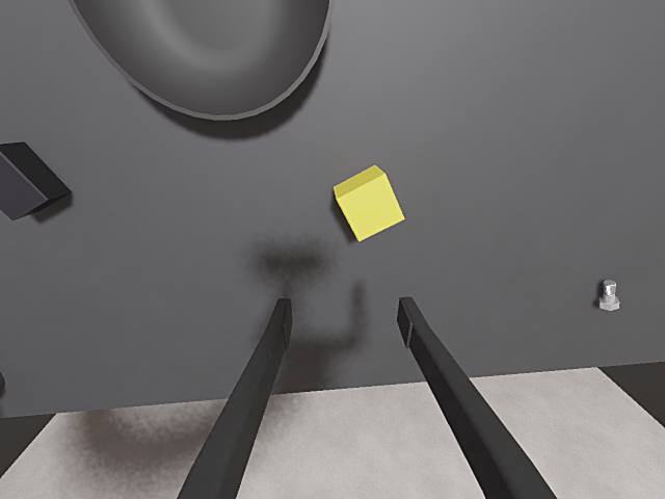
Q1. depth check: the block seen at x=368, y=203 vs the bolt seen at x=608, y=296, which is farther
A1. The bolt

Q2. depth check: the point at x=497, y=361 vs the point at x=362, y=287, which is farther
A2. The point at x=497, y=361

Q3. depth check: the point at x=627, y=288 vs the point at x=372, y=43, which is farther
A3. The point at x=627, y=288

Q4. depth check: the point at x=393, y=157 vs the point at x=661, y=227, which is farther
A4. The point at x=661, y=227

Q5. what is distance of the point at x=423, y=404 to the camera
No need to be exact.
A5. 593 mm

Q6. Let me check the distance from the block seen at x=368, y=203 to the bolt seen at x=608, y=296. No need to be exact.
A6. 305 mm

